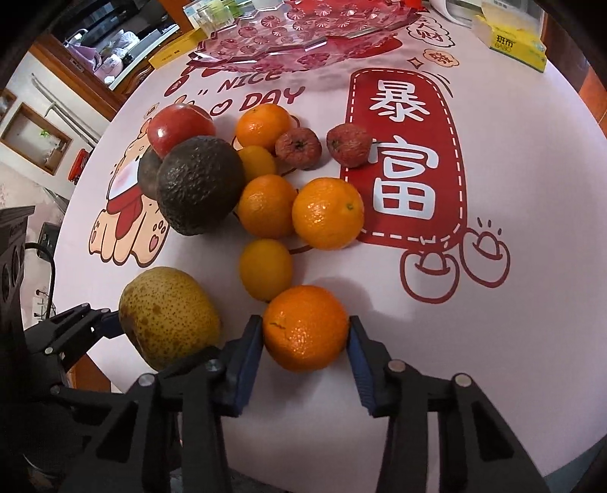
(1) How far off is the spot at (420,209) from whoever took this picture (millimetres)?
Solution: around 136 millimetres
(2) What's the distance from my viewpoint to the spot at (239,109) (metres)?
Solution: around 0.207 metres
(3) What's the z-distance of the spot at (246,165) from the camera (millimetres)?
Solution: around 142 millimetres
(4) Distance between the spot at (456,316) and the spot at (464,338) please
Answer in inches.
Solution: around 0.6 inches
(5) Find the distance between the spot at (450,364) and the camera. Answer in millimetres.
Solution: around 109 millimetres
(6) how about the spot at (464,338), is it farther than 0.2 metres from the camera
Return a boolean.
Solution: false
